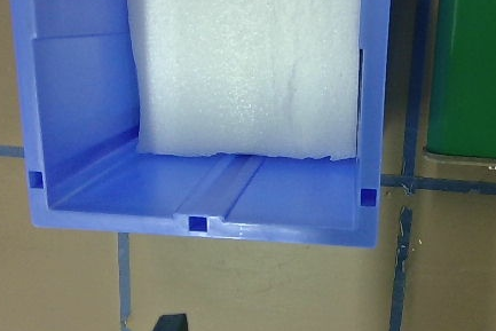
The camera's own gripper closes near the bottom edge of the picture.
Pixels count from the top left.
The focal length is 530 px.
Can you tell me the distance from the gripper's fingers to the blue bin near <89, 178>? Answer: 246 mm
